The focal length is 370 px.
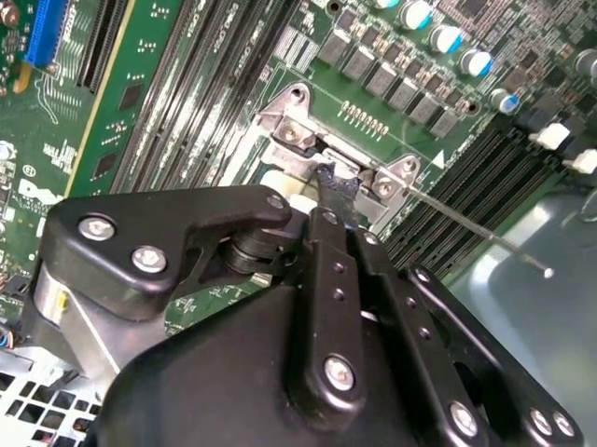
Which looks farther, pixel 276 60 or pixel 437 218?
pixel 437 218

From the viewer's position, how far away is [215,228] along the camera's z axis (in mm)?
93

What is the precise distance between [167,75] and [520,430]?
0.485 feet

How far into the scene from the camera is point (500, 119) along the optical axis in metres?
0.145

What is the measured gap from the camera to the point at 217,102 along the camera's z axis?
142mm

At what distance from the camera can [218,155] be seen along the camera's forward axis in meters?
0.153

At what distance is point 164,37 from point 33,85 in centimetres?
5.8

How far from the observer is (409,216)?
0.559 feet

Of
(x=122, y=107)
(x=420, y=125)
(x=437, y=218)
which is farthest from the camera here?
(x=437, y=218)

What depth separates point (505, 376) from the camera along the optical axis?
0.090 m

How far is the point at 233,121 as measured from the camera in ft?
0.478

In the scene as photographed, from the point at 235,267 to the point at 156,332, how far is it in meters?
0.041

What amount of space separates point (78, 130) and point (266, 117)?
7.7 centimetres

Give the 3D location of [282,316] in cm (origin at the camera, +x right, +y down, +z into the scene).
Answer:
(-0.3, 2.0, 7.9)

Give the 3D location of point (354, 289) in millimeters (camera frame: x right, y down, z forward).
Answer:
(14, 16, 88)

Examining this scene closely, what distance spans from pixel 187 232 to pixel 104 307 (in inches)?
0.89

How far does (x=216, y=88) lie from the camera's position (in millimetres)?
139

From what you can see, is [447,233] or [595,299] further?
[447,233]

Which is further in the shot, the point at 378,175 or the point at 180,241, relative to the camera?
the point at 378,175

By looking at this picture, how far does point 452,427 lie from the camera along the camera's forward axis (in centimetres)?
6.2

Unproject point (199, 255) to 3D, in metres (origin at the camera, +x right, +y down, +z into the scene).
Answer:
(-0.026, 0.009, 0.097)

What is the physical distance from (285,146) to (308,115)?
0.015 metres

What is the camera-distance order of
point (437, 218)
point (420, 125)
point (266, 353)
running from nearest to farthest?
point (266, 353), point (420, 125), point (437, 218)
